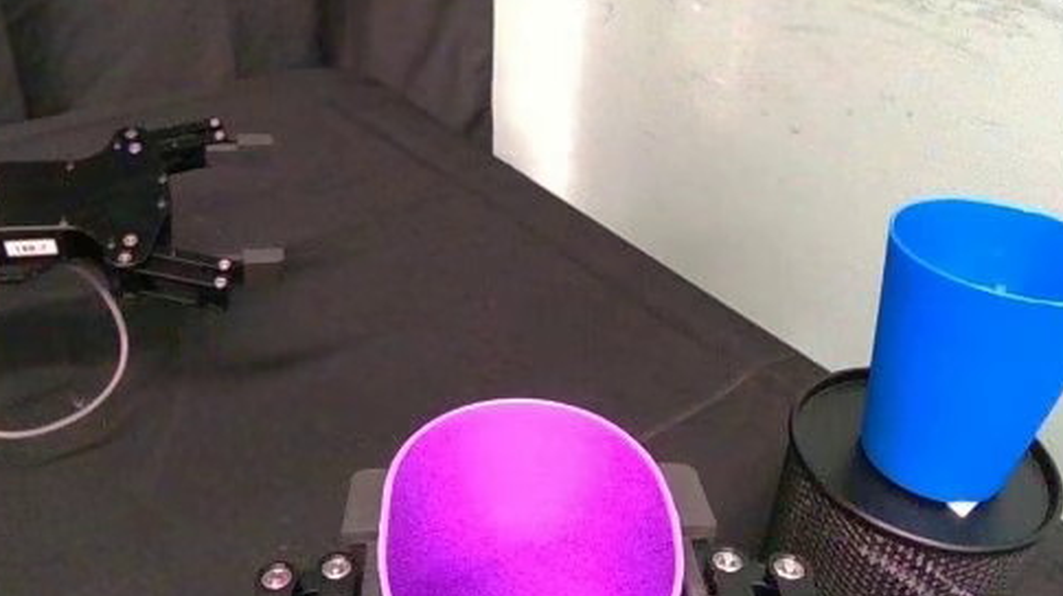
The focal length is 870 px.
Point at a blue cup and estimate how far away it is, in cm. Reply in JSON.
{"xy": [1000, 296], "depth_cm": 22.7}
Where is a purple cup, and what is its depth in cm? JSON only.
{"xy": [529, 518], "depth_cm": 17.1}
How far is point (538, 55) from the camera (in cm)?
111.9
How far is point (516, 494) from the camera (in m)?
0.170
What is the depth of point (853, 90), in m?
0.726
